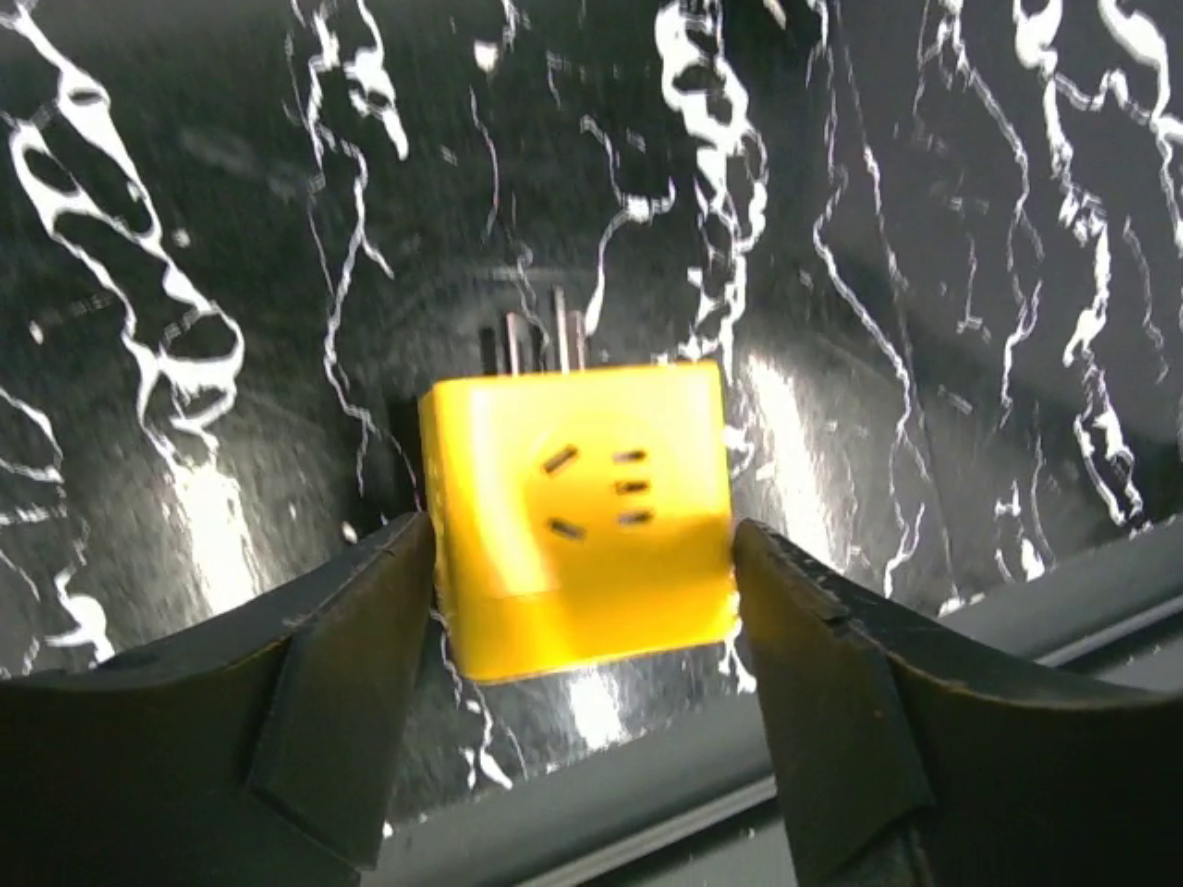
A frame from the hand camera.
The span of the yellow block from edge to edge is 61 mm.
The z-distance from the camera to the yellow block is 145 mm.
